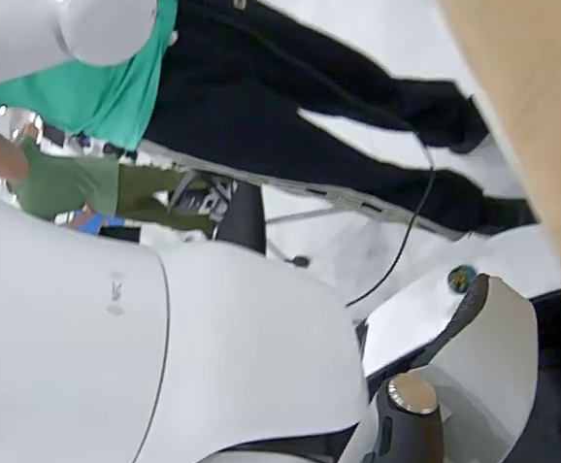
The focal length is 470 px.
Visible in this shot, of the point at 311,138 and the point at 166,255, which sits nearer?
the point at 166,255

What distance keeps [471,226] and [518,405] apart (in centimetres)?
94.7

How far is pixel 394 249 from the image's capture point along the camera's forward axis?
4.421ft

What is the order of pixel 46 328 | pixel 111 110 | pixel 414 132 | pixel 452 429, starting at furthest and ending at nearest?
pixel 414 132 > pixel 111 110 > pixel 46 328 > pixel 452 429

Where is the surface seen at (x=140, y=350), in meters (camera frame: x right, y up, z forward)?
(-0.106, -0.088, 0.326)

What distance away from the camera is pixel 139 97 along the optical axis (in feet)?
2.56

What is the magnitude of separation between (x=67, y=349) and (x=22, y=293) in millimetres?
50

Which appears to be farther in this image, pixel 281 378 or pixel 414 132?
pixel 414 132

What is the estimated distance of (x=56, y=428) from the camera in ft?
0.96

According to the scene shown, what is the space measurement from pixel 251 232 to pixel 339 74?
0.48 meters

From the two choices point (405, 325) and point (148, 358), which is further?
point (405, 325)

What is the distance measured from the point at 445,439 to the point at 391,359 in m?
0.79

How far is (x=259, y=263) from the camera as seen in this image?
16.48 inches

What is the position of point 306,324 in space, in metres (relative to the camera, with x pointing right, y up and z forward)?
(0.016, -0.080, 0.397)

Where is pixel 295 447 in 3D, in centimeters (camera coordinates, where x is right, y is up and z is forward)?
(0.9, -18.7, 39.8)

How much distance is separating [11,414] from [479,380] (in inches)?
11.75

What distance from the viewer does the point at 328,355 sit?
15.52 inches

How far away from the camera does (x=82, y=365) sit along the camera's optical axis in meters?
0.30

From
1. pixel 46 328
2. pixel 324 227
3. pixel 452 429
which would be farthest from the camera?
pixel 324 227

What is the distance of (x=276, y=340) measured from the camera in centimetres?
37.6

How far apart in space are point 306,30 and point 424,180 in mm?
359

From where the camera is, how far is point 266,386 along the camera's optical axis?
0.36 metres

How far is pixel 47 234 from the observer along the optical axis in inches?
13.50
